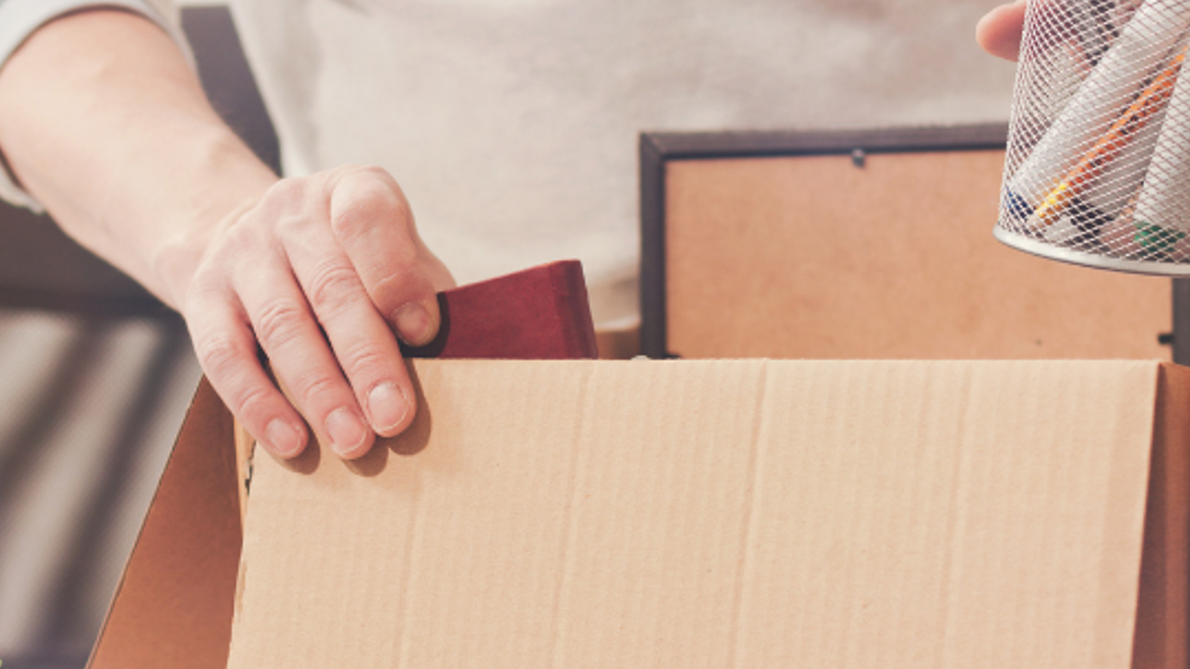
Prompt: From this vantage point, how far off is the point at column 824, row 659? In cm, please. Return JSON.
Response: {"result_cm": 71.0}

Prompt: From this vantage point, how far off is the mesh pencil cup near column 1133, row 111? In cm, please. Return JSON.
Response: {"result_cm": 74.8}

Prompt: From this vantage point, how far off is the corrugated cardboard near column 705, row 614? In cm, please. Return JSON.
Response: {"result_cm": 72.7}

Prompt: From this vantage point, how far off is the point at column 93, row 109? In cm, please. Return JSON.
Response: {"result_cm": 110.1}

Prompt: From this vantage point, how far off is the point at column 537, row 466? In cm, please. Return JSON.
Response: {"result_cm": 75.8}

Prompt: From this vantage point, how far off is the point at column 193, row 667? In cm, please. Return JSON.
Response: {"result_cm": 87.4}

